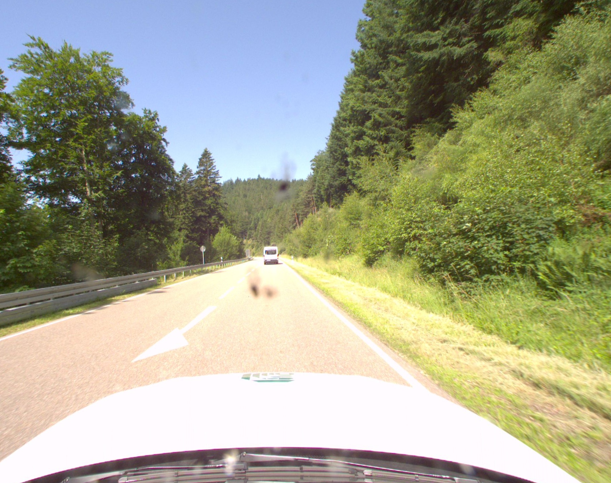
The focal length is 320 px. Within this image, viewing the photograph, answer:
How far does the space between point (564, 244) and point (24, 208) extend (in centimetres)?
1624

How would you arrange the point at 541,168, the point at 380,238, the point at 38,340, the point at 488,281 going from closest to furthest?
1. the point at 38,340
2. the point at 488,281
3. the point at 541,168
4. the point at 380,238

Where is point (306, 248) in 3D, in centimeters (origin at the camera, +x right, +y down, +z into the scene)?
(-14, 114, 5051)

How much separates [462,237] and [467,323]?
3.20 metres

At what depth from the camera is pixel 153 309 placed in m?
8.68

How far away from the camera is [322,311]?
8.47 meters

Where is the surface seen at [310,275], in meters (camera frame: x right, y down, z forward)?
(0.17, 2.24, 21.35)

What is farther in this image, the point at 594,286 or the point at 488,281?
the point at 488,281

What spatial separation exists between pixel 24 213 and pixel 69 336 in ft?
24.4

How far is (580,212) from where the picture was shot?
857 cm

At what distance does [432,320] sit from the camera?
24.2 feet

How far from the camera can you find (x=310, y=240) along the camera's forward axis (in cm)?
4974

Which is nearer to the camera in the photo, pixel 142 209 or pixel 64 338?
pixel 64 338

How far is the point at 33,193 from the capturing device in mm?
31710

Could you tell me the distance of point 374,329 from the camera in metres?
6.67

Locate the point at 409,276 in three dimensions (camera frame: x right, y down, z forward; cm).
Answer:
(390, 135, 1317)

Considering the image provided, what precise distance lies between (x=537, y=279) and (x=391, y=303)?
135 inches

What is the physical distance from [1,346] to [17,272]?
4922 mm

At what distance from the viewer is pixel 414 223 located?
1509 centimetres

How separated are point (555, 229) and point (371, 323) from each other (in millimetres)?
6039

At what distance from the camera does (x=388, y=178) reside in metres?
28.2

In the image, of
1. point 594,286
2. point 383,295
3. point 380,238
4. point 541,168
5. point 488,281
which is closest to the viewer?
point 594,286

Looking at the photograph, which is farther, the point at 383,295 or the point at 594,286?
the point at 383,295
